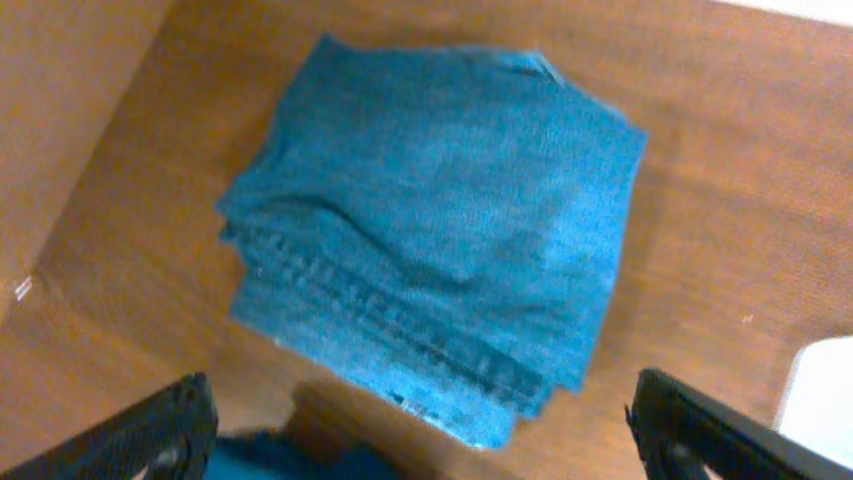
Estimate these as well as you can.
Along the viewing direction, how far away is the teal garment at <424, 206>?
10.9in
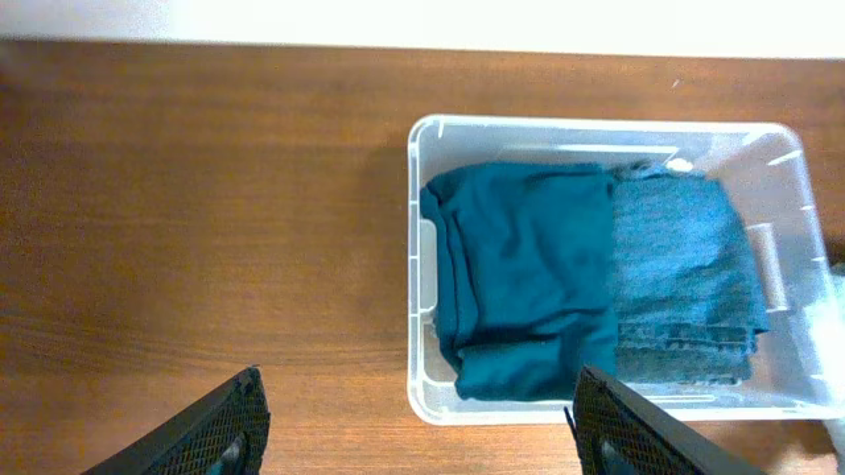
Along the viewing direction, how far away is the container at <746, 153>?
17.9in
